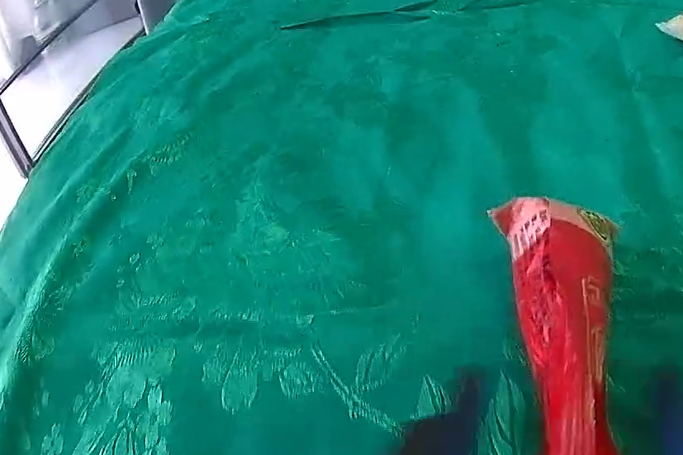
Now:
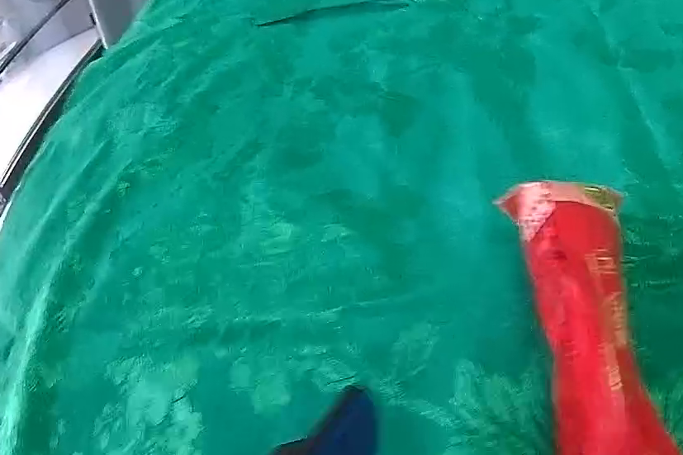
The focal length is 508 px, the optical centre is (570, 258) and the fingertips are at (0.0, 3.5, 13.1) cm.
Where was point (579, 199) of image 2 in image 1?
[575, 221]
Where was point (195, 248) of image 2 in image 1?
[189, 242]
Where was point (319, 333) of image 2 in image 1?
[291, 336]
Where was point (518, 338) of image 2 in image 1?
[491, 361]
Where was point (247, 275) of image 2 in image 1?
[233, 273]
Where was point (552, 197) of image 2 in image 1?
[548, 215]
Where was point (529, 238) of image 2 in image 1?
[519, 254]
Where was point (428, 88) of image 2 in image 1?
[435, 102]
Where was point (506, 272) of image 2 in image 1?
[489, 291]
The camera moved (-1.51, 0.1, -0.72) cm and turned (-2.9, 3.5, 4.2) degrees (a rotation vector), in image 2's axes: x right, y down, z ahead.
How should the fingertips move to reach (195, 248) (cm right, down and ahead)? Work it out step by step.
In image 1: (189, 242)
Lens distortion: too large to triangulate
Depth: about 15.2 cm
Right of the camera: about -14.1 cm
Down from the camera: about -0.4 cm
Offset = (right, down, depth) - fingertips = (-14.1, -0.4, 15.2) - (0.0, 3.5, 13.1) = (-14.1, -3.9, 2.1) cm
Between the fingers? no
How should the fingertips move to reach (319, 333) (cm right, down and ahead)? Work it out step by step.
In image 1: (291, 336)
Lens distortion: too large to triangulate
Depth: about 14.0 cm
Right of the camera: about -7.7 cm
Down from the camera: about 2.3 cm
Offset = (right, down, depth) - fingertips = (-7.7, 2.3, 14.0) - (0.0, 3.5, 13.1) = (-7.7, -1.2, 0.9) cm
Between the fingers? no
